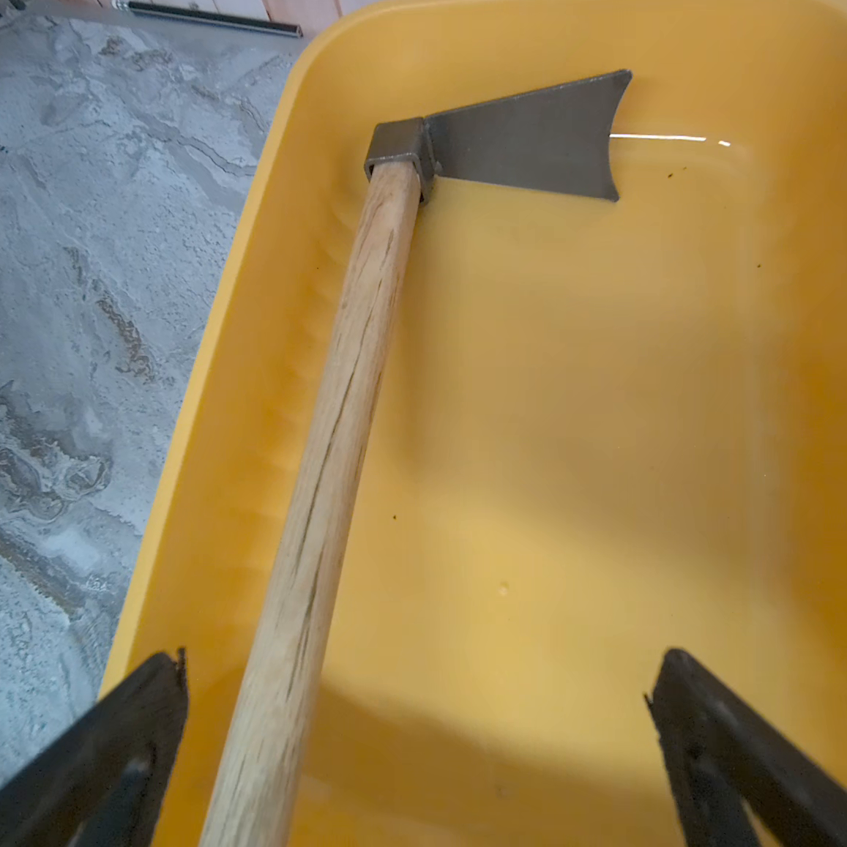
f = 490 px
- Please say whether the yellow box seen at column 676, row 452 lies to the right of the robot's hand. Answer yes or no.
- Yes
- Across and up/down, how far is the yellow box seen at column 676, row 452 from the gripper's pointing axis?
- Right by 109 mm and down by 26 mm
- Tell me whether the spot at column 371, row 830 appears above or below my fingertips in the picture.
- Below
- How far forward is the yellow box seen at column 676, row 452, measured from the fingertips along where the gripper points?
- 120 mm
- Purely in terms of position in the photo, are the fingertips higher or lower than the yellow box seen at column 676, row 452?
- Lower
